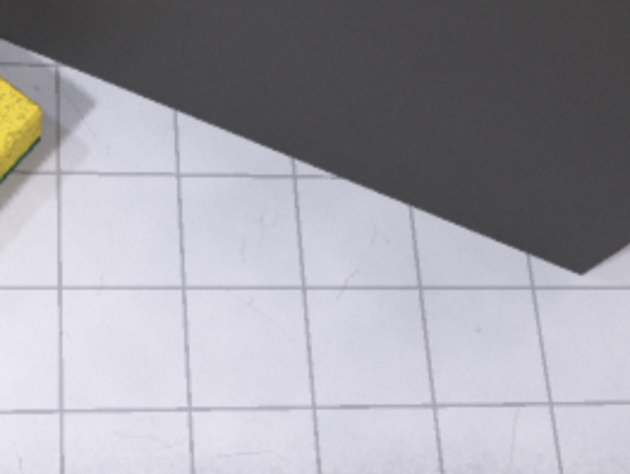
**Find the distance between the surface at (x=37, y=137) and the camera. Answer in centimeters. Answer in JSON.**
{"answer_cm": 48.2}

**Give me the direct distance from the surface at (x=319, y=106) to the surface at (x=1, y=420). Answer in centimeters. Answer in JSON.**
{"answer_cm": 19.2}

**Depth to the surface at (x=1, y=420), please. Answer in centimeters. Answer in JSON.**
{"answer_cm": 44.1}

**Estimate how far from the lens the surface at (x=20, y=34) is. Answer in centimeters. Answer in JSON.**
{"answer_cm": 49.5}

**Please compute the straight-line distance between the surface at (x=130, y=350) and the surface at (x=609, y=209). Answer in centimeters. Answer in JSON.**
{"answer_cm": 21.3}

